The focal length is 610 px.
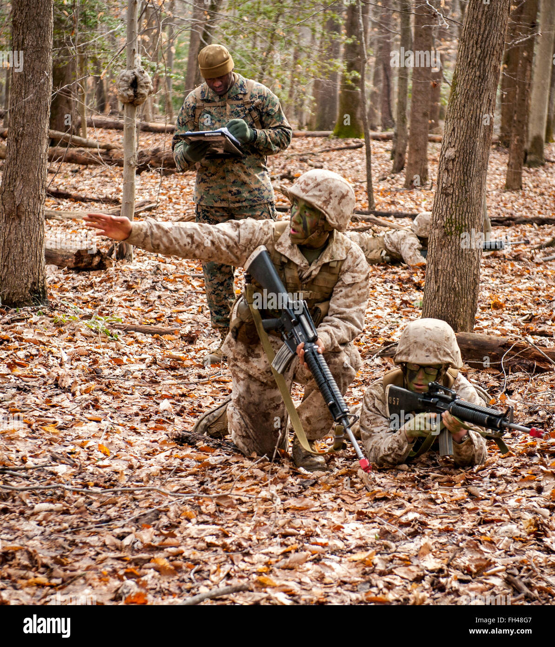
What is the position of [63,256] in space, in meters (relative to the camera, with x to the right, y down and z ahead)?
(-2.98, -0.94, 8.46)

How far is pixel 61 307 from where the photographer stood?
22.7 feet

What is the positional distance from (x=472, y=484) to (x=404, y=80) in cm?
1443

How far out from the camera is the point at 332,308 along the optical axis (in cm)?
420

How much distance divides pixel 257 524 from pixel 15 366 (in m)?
3.06

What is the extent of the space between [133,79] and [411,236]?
462 cm

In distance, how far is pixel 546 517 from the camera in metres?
3.33

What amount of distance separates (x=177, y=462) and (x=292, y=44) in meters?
14.1

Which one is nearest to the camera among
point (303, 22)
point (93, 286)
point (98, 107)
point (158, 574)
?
point (158, 574)

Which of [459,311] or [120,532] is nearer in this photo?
[120,532]

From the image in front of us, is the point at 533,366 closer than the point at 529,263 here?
Yes

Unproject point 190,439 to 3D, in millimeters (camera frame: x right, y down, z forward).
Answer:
(-644, 864, 4520)

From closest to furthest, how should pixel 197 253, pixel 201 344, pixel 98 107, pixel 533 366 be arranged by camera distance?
pixel 197 253 → pixel 533 366 → pixel 201 344 → pixel 98 107

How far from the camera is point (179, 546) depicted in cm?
305

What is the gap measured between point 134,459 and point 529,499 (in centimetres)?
251

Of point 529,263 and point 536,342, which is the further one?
point 529,263

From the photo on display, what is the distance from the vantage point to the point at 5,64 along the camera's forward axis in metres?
8.23

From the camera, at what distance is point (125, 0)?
1182 centimetres

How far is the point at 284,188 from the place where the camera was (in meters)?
10.7

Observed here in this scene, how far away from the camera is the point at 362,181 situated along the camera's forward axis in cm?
1519

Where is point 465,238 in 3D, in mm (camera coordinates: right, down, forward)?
(1781, -807, 5742)

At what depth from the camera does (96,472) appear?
3816 millimetres

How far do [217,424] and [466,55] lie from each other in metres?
3.99
